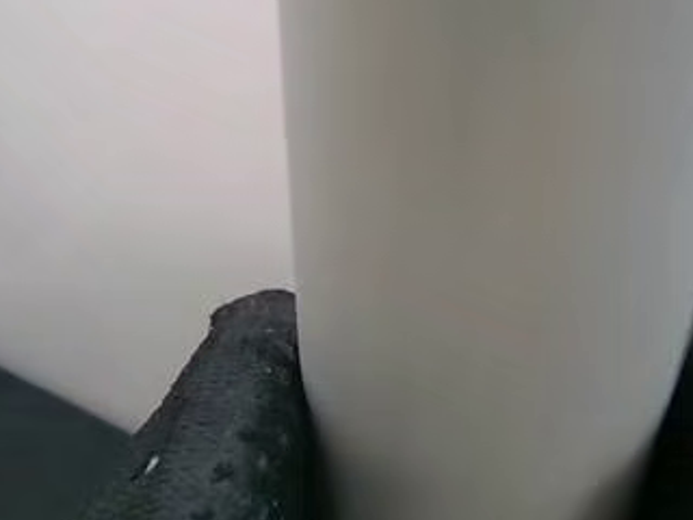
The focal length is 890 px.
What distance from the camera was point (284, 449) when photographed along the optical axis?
69mm

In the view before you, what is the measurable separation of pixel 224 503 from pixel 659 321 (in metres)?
0.033

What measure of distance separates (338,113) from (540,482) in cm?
3.2

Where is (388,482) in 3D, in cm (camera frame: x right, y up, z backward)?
(0.4, -1.8, -7.3)

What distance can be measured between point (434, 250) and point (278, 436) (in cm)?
2.0

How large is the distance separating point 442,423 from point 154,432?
22mm

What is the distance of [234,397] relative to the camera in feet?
0.233

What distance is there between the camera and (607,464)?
0.229 feet

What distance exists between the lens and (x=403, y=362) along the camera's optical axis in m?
0.065

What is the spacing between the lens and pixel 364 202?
0.061m

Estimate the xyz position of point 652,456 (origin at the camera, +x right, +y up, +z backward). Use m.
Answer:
(0.026, -0.017, -0.074)

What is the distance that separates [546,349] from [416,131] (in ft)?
0.058

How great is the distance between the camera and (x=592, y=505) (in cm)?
7.2

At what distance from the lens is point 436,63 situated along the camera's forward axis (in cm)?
6.1

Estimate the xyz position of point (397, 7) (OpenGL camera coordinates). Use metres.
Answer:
(0.004, 0.018, -0.062)

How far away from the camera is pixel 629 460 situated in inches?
2.80

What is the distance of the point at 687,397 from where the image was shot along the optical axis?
0.073 meters
